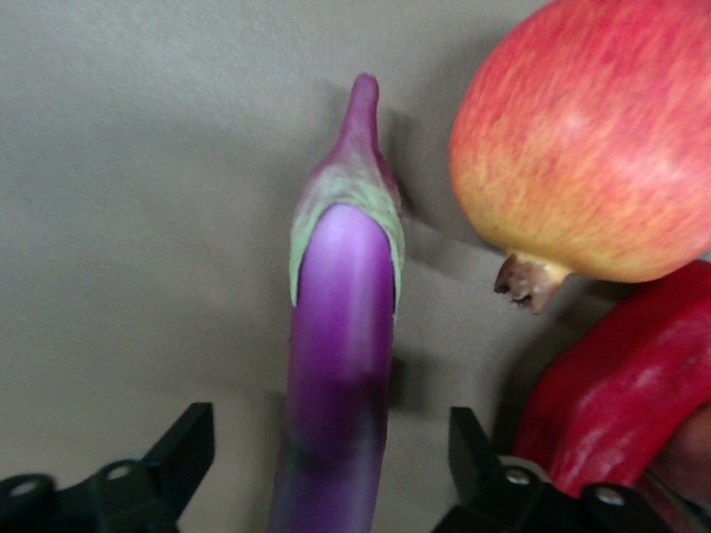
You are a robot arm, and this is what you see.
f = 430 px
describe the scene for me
A long purple eggplant lies between the two black gripper fingers on a plain grayish surface. To its right are a red and yellow pomegranate and a shiny red pepper, with part of another item showing at the lower right edge.
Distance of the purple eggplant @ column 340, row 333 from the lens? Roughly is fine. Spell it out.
Thirteen centimetres.
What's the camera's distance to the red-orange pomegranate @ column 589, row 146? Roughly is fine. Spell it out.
Nine centimetres.
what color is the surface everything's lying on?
The surface is a plain grayish beige.
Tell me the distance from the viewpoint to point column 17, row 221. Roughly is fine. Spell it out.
Seventeen centimetres.
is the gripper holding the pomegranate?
No, it isn't.
